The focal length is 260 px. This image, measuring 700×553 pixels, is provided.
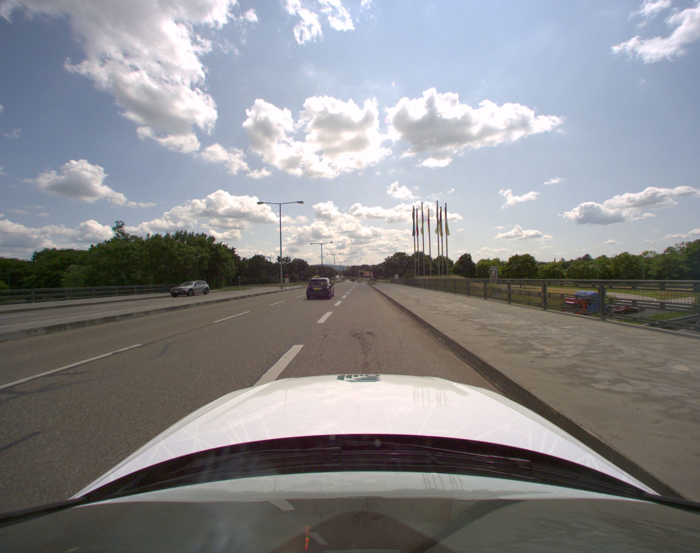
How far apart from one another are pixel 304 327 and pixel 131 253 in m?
35.0

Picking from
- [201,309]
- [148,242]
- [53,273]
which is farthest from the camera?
[53,273]

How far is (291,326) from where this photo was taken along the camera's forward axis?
26.1 feet

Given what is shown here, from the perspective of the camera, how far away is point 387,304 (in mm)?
14410

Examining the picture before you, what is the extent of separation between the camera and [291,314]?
10469 mm

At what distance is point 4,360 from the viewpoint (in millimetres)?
4735

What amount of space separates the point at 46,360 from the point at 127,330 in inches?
110

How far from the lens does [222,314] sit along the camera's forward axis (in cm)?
1080

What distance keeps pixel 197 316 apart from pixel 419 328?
8223 millimetres

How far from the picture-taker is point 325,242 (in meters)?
64.1

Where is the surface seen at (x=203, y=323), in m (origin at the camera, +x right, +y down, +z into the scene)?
(-4.92, 1.55, 8.51)

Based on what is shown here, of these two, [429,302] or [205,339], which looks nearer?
[205,339]

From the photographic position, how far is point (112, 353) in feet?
17.0

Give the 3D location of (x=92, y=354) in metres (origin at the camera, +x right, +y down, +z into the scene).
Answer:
(-5.14, 1.53, 5.13)

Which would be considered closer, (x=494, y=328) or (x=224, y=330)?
(x=494, y=328)

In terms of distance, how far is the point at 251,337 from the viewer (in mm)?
6591

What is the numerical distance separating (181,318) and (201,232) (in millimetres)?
42745

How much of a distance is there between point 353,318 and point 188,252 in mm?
35648

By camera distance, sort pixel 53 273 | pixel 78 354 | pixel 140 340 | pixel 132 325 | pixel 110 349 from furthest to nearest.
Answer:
pixel 53 273
pixel 132 325
pixel 140 340
pixel 110 349
pixel 78 354

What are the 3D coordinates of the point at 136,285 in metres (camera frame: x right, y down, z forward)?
(-24.55, 1.18, 29.41)

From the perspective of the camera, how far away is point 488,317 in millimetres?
7618

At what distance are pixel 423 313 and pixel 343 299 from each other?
9.42 meters

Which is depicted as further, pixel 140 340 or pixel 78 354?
pixel 140 340
